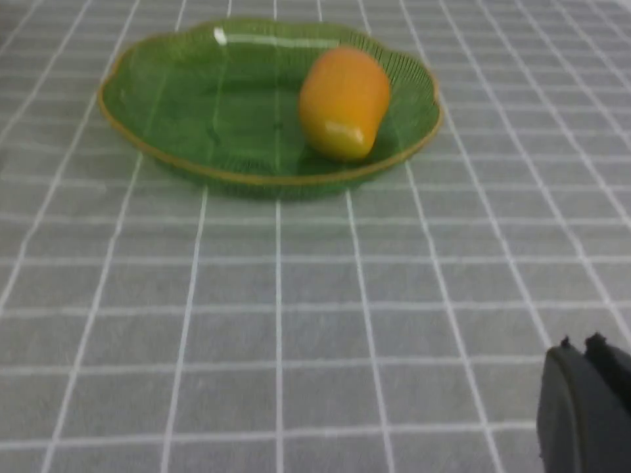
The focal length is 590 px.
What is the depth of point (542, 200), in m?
0.418
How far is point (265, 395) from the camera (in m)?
0.279
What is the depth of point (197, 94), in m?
0.484
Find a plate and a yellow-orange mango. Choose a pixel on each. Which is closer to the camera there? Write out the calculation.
Plate: pixel (196, 96), depth ~ 48.1 cm
Yellow-orange mango: pixel (346, 90), depth ~ 40.9 cm
Comparison: 40.9 < 48.1
Closer to the camera: yellow-orange mango
